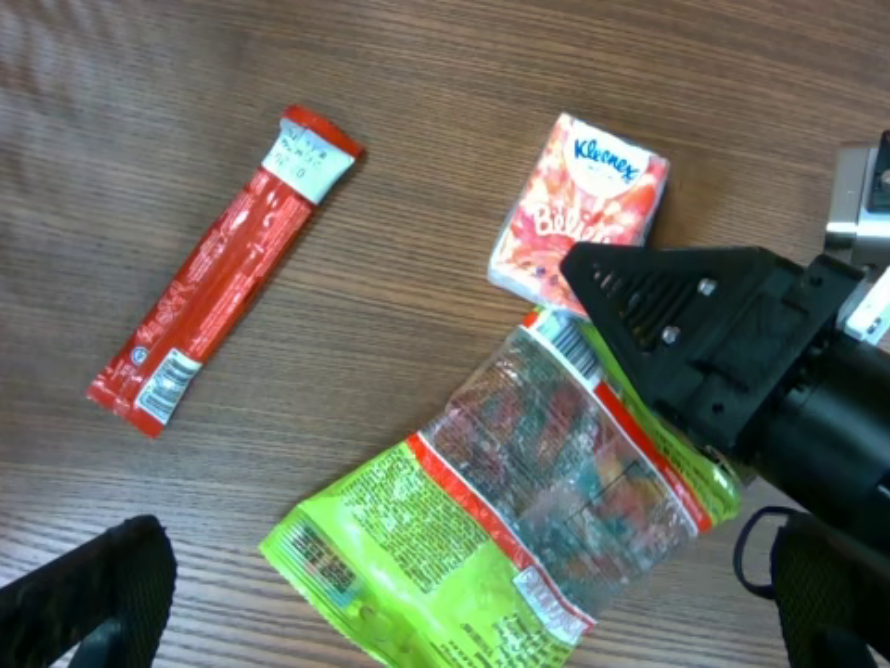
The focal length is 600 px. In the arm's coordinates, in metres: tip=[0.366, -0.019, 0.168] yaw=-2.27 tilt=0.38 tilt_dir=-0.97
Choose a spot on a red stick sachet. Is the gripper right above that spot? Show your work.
Red stick sachet: at (138, 386)
Spot straight below the gripper: (431, 374)
Gap right in the image ≈ -0.123 m
Gap up in the image ≈ -0.004 m
Image right, in the arm's axes = (cos(yaw), sin(yaw)) = (cos(-2.27), sin(-2.27)) = (-0.644, -0.765)
Image up, in the arm's axes = (-sin(yaw), cos(yaw)) = (0.765, -0.644)
Move = gap right * image right + gap up * image up = -0.123 * (-0.644, -0.765) + (-0.004) * (0.765, -0.644) = (0.076, 0.097) m
New position = tip + move = (0.366, -0.019) + (0.076, 0.097) = (0.442, 0.078) m
Distance to move = sqrt(0.076^2 + 0.097^2) = 0.123 m
Lined up (within 0.02 m)? 0.123 >= 0.02, so no
